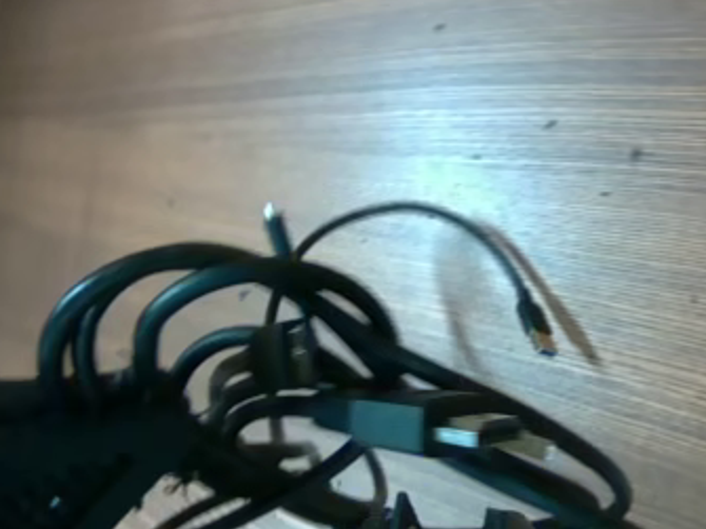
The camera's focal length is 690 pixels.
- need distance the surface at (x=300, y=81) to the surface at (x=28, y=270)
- 371 mm.
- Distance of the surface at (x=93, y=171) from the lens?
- 658 mm.
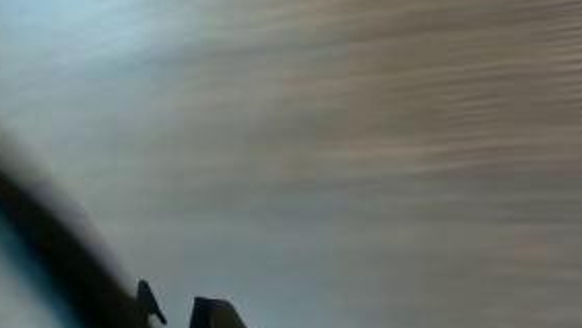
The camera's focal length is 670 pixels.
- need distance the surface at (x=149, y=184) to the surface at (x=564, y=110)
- 169 mm.
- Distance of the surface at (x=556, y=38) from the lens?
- 238 mm.
